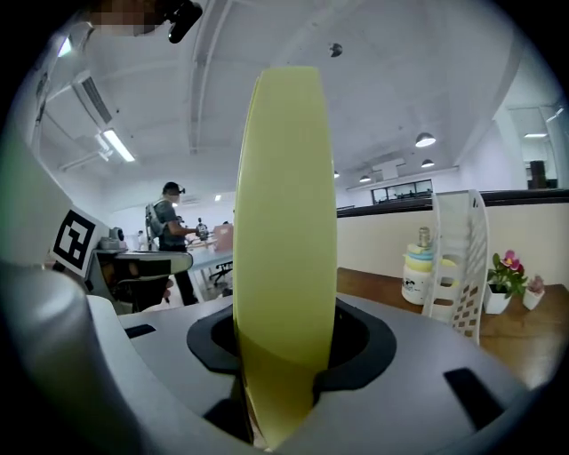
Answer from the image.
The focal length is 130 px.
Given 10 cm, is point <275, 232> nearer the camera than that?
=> yes
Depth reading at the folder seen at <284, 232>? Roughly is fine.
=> Roughly 6 cm.
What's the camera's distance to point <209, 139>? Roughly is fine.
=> That's 274 cm.
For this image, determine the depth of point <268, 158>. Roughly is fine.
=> It's about 6 cm away.
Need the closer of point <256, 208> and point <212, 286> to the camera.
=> The nearer one is point <256, 208>.
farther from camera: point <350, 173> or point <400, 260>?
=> Point <350, 173> is farther.
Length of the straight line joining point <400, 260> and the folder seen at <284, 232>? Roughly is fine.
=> I'd say 55 cm.
